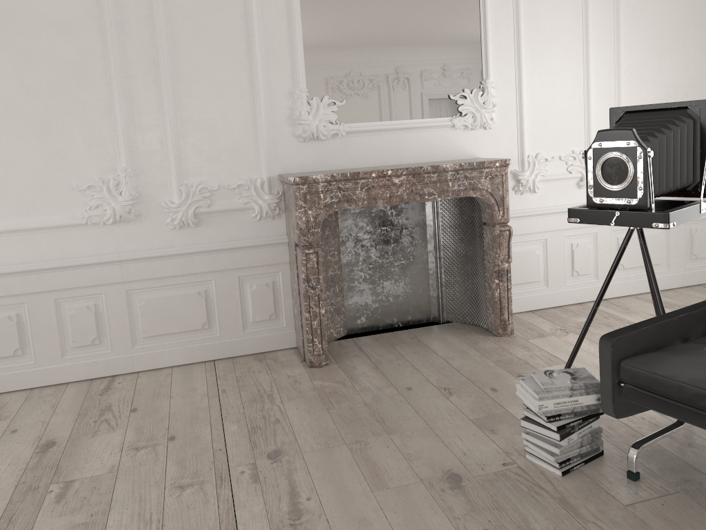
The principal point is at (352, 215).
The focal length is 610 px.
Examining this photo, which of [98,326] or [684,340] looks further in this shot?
[98,326]

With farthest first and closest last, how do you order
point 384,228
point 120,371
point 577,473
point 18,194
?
point 384,228, point 120,371, point 18,194, point 577,473

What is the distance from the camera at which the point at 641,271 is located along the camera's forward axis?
16.7ft

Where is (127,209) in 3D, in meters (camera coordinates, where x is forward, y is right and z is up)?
(3.93, -1.45, 0.04)

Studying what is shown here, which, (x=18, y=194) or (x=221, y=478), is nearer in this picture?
(x=221, y=478)

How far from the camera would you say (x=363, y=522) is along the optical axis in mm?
2321

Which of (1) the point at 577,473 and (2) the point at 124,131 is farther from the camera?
(2) the point at 124,131

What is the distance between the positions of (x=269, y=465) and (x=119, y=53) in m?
2.66

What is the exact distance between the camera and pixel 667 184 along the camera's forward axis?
3016mm

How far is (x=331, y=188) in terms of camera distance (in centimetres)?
384

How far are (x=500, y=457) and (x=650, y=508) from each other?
63cm

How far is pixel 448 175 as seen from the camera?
13.3ft

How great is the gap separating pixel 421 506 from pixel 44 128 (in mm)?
3097

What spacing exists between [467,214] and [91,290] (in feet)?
8.68

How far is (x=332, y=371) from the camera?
12.7ft

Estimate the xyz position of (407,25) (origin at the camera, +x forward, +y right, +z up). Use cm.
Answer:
(435, 39, 136)

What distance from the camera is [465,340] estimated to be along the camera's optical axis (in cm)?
426

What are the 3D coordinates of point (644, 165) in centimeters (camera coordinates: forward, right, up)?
(286, 137, 24)

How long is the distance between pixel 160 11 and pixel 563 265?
351 cm

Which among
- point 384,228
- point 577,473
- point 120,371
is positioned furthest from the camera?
point 384,228

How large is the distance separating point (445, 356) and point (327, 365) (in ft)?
2.53

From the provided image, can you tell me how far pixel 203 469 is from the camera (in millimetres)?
2786

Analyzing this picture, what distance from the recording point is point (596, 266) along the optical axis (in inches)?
195
